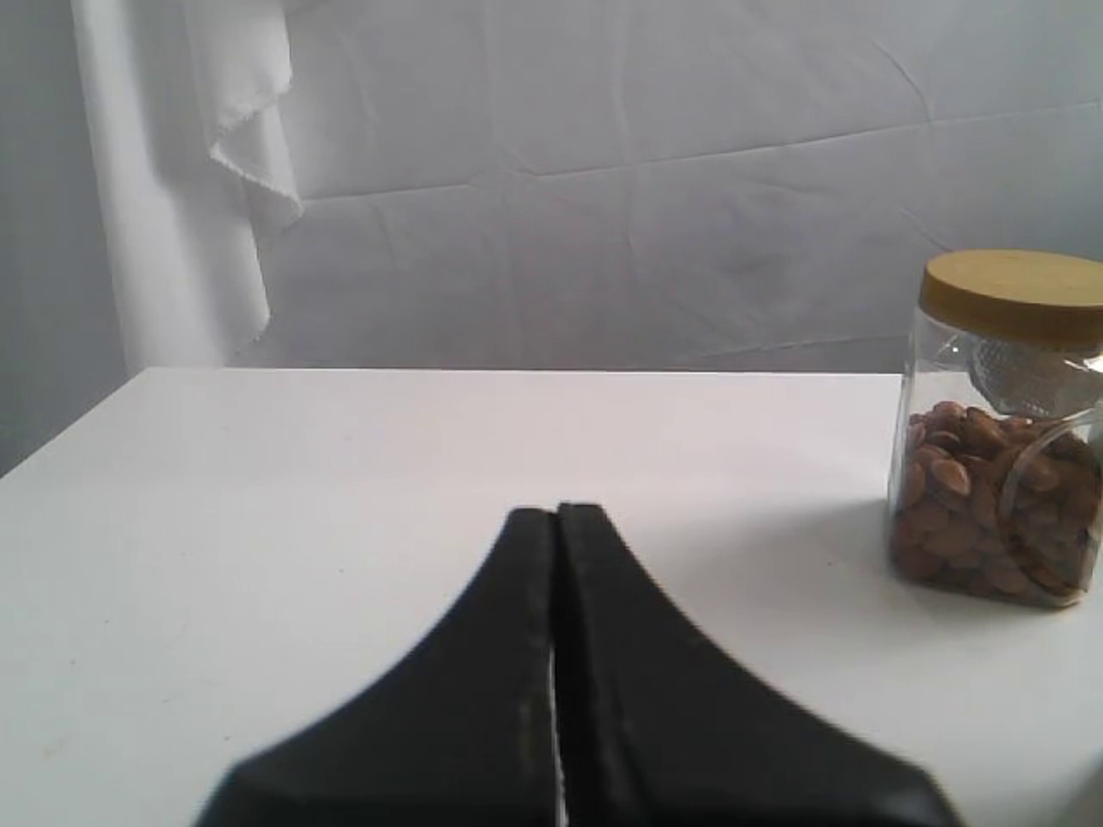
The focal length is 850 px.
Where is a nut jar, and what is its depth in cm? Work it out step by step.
Location: (993, 483)
Edges: (988, 597), (1011, 251)
Apparent span = sqrt((1011 - 988)^2 + (597 - 251)^2) = 347 px
Physical span: about 16.4 cm
Distance = focal length * physical span / apparent span = 850 * 16.4 / 347 = 40.2 cm
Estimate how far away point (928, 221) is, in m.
0.928
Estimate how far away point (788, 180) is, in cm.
90.1
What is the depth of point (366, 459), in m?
0.563
